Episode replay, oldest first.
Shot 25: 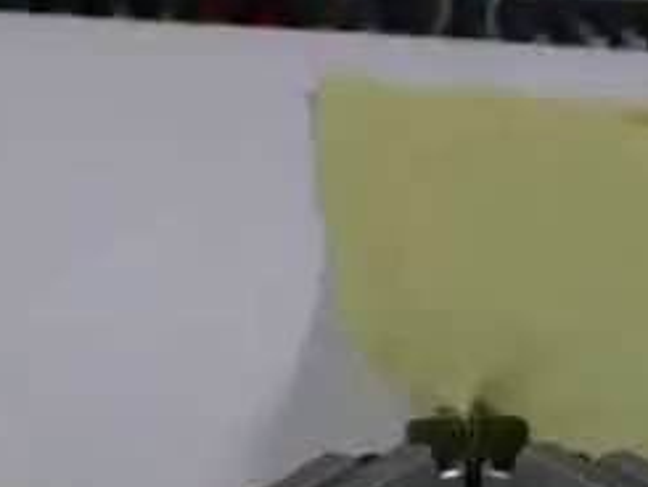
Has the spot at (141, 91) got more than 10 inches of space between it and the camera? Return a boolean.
true
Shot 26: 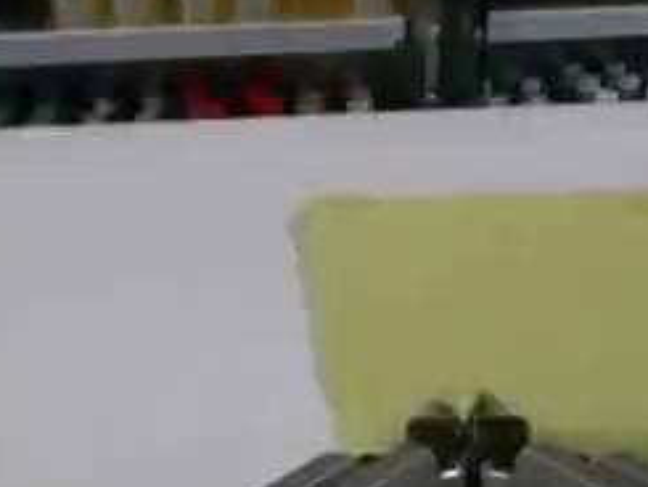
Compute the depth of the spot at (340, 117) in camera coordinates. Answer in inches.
24.7
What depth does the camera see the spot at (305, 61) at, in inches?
50.2
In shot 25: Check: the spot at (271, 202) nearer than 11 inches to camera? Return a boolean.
false
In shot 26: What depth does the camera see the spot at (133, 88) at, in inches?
50.9
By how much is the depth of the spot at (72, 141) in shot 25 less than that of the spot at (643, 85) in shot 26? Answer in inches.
32.7
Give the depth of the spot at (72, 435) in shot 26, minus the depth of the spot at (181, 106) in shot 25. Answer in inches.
-7.1
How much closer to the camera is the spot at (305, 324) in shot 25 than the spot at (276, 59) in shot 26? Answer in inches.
35.4
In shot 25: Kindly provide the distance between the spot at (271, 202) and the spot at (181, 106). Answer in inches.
4.8
